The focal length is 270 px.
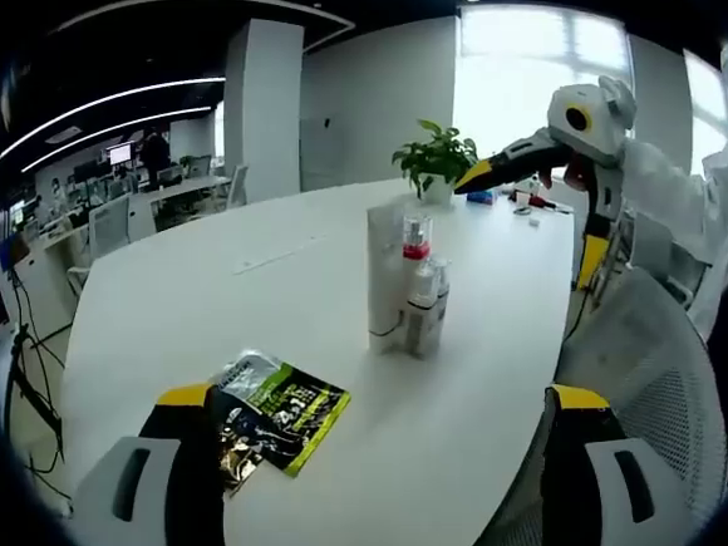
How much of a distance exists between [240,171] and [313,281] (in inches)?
64.08

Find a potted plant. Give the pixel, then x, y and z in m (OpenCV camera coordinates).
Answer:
(436, 161), at (0.275, -0.436, 0.948)

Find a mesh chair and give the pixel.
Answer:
(662, 384)

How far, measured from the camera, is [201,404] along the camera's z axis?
0.252ft

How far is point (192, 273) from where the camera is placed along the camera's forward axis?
0.52 meters

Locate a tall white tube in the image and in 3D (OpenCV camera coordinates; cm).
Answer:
[384,271], at (2.1, -0.1, 27.6)

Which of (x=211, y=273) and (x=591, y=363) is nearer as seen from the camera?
(x=591, y=363)

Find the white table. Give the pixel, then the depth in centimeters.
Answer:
(229, 296), 44.3 centimeters

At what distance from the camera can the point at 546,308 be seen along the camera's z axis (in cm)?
40.5

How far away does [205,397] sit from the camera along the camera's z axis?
0.275 ft

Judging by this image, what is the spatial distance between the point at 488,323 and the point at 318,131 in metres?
3.70

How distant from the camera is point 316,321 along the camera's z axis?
389 millimetres

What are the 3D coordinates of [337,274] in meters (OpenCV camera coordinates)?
(-0.053, 0.002, 0.522)

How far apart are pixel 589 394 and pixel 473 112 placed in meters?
2.72

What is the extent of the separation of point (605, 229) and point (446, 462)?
0.825 feet

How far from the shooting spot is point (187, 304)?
41.5 centimetres

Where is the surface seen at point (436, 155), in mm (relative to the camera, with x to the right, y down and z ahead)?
(278, -466, 951)

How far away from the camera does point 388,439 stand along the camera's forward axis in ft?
0.73

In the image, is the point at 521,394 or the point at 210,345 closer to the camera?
the point at 521,394

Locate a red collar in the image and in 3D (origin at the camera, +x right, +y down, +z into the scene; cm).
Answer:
(414,251), at (5.9, -2.5, 30.4)

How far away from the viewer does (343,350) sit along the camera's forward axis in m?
0.33

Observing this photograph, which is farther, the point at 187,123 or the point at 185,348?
the point at 187,123
